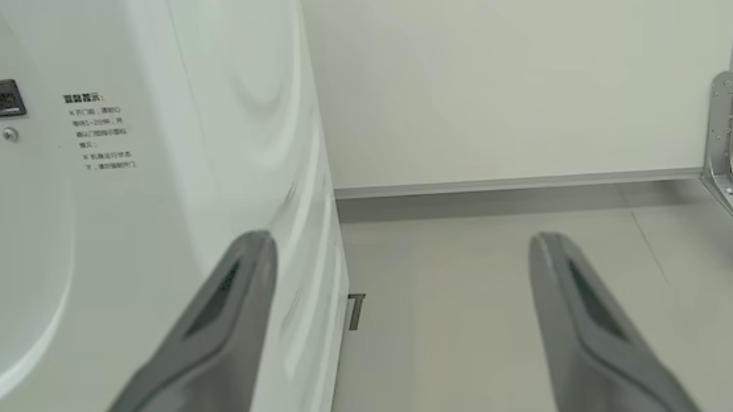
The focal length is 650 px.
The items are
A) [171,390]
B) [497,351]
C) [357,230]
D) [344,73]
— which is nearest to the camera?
[171,390]

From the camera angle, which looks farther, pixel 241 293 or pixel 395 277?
pixel 395 277

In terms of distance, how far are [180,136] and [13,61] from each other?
94 mm

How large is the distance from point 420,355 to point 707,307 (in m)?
0.380

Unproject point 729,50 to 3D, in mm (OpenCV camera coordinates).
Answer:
(509, -220, 917)

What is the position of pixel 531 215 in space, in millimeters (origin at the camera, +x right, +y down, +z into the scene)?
(272, 15, 1084)

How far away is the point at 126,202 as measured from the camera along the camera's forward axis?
37.2 cm

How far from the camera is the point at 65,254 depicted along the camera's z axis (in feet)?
1.300

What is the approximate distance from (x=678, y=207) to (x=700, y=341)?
334mm

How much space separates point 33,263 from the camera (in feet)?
1.360

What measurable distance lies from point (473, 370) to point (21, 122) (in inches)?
22.86

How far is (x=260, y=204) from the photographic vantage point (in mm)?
519

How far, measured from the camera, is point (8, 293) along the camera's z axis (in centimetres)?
43.0

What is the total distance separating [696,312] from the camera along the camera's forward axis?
82.6cm

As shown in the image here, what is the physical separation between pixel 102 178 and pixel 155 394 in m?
0.318

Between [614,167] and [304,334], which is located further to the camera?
[614,167]

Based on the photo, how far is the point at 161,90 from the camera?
35.4 cm

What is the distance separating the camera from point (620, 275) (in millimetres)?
909

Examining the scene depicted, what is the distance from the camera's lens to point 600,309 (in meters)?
0.095

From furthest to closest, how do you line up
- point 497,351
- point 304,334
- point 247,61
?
point 497,351 → point 304,334 → point 247,61

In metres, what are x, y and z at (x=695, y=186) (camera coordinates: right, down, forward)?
(0.558, -0.034, 1.104)

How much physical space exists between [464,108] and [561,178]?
0.193 m

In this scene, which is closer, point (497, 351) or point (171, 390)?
point (171, 390)
